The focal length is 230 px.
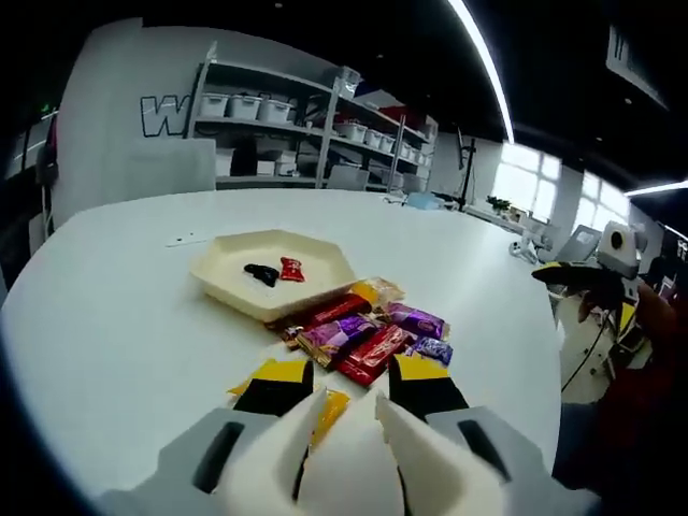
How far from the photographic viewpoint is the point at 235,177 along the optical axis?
1.83 m

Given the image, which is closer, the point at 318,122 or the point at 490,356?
the point at 490,356

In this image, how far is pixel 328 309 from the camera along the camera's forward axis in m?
0.23

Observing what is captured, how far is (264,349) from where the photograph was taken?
0.18 m

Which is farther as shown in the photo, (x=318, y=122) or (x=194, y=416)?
(x=318, y=122)

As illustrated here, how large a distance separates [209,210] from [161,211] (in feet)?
0.53

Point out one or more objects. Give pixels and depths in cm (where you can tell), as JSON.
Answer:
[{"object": "red candy", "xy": [290, 269], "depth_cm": 29.1}, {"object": "cream hexagonal tray", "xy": [231, 282], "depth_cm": 25.2}, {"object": "yellow wrapper", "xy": [331, 414], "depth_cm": 12.9}, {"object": "round white table", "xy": [118, 323]}]

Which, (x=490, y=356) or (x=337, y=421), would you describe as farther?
(x=490, y=356)

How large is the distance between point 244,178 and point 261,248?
191.0cm

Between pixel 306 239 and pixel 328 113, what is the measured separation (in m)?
2.38

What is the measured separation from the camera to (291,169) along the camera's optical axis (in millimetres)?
2459

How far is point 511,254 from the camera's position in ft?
2.26

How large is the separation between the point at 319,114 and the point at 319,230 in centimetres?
265.6

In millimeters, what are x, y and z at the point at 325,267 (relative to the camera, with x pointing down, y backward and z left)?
(12, -332, 35)

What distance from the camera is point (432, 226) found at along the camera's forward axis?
2.693ft

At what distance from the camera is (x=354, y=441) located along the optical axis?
0.12m

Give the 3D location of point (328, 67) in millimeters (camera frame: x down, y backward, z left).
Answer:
(-2710, -2349, 289)

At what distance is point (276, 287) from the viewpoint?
262 millimetres
